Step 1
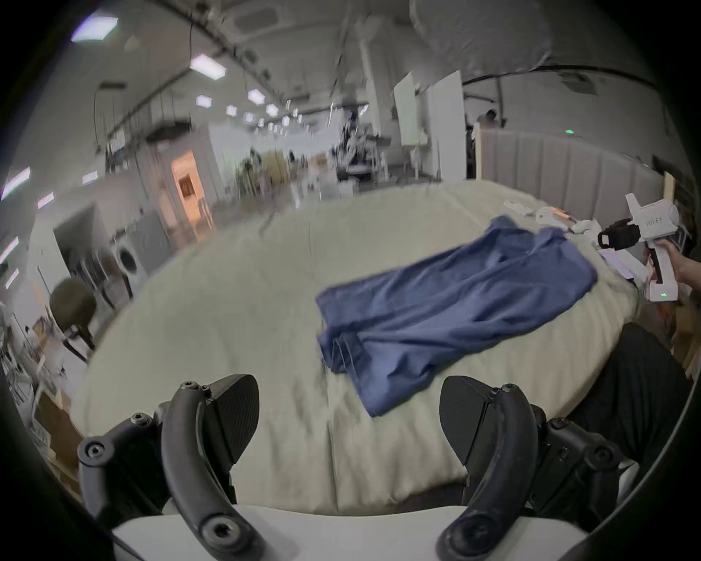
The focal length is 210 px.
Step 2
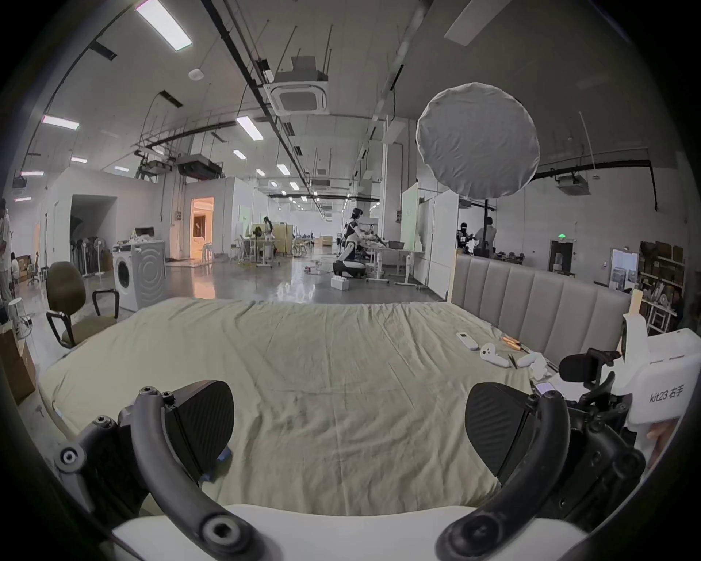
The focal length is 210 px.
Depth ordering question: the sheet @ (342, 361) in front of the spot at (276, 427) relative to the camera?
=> no
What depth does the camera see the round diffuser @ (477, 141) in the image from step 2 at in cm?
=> The round diffuser @ (477, 141) in the image from step 2 lies at roughly 94.8cm from the camera.
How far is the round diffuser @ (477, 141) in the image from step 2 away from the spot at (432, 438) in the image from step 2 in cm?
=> Measured in 3D, the distance from the round diffuser @ (477, 141) in the image from step 2 to the spot at (432, 438) in the image from step 2 is 148.9cm.
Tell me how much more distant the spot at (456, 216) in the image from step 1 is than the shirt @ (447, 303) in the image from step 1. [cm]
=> The front-to-back separation from the shirt @ (447, 303) in the image from step 1 back to the spot at (456, 216) in the image from step 1 is 29.2cm.
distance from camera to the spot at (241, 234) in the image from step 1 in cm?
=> Looking through the camera, the spot at (241, 234) in the image from step 1 is about 87.1cm away.
